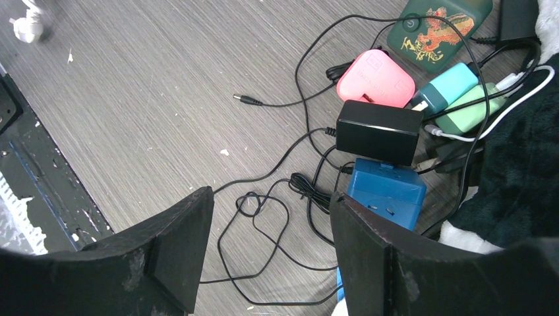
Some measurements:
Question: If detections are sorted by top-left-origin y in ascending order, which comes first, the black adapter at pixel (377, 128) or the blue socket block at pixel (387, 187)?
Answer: The black adapter.

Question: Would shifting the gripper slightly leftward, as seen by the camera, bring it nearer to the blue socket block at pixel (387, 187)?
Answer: No.

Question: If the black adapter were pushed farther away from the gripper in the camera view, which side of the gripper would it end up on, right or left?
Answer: Right.

